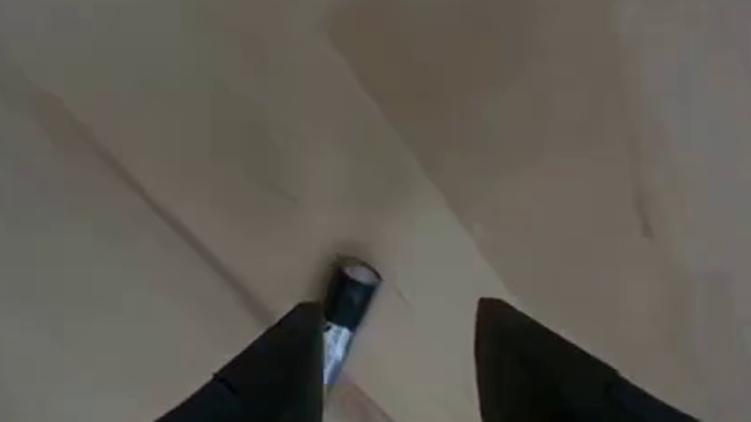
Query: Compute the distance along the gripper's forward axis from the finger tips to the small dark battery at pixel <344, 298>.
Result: 2 cm
